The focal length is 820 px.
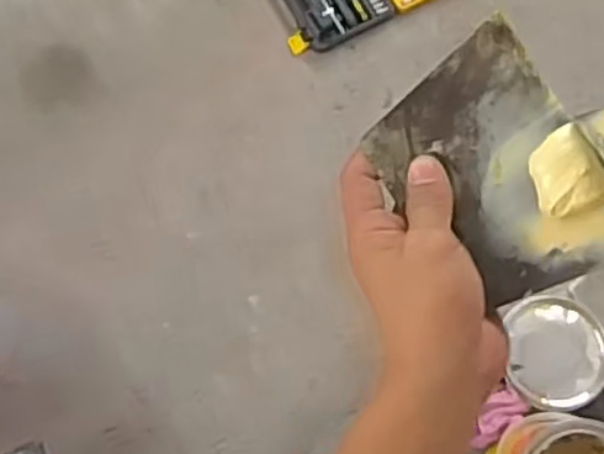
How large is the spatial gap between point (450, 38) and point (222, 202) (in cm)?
60.4

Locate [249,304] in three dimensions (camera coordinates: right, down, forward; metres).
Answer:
(-0.101, 0.151, 1.593)

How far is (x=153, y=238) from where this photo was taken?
161.6 cm

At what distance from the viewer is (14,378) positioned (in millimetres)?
1545

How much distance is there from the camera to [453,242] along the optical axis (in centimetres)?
38.9

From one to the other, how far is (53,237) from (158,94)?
1.206 ft

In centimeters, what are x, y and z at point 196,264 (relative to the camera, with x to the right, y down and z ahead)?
(-20.4, 7.4, 160.4)

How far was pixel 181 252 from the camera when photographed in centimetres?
161.1

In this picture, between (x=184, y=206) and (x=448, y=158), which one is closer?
(x=448, y=158)

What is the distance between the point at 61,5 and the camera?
179.5cm

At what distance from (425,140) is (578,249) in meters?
0.10

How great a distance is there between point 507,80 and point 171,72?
4.565 feet

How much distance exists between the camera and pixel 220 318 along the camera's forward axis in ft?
5.17

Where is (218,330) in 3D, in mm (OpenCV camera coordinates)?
(-158, 198, 1572)

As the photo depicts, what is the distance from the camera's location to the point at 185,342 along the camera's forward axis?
1.56 meters

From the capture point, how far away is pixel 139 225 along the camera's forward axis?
162.8cm

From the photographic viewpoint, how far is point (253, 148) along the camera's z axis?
1.67m

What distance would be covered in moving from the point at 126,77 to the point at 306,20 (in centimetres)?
39.8

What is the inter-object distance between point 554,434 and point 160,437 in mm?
803
